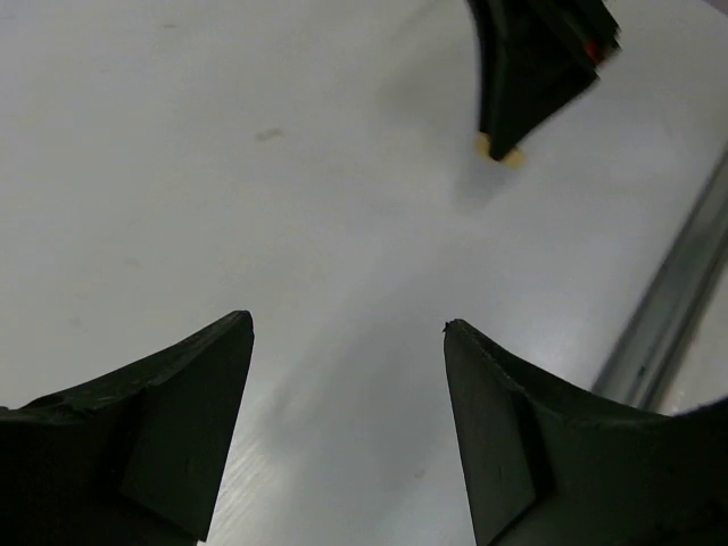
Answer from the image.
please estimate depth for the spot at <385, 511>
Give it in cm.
34.4 cm

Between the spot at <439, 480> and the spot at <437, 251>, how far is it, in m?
0.197 m

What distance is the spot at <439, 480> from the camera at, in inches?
14.0 in

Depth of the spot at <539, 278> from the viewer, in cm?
42.6 cm

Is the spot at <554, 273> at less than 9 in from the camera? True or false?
false

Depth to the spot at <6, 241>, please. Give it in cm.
36.8 cm

